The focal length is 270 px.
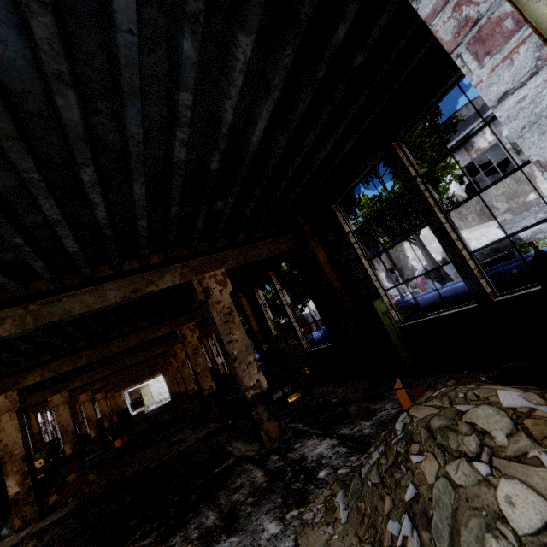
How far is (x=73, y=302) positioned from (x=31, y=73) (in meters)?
4.23

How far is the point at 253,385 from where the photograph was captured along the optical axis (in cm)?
592

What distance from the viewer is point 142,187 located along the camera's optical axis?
3.73 metres

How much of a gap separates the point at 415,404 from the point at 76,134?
4528mm

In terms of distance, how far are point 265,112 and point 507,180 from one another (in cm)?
2501

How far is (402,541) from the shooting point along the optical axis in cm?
218

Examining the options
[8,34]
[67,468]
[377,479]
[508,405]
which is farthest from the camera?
[67,468]

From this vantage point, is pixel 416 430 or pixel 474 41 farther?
pixel 416 430

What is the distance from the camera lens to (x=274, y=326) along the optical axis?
1166cm

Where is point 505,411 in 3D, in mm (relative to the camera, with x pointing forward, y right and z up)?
(2373, 2013, -1198)

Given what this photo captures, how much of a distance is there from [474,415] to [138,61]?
13.8ft

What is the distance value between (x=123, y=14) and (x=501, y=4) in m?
2.36

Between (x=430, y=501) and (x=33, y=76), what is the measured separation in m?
4.69

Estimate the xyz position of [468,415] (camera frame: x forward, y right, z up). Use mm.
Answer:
(2416, 1725, -1257)

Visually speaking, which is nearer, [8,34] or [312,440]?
[8,34]

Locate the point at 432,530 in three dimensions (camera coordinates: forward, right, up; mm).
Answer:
(2043, 1191, -1918)

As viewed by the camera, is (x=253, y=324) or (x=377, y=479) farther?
(x=253, y=324)

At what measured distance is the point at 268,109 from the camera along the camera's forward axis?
11.3 ft

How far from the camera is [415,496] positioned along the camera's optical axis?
7.48 feet

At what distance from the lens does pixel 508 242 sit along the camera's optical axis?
21469mm

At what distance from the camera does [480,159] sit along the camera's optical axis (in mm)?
23844

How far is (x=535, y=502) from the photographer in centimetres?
178

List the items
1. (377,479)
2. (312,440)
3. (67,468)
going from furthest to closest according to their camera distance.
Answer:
(67,468) > (312,440) > (377,479)
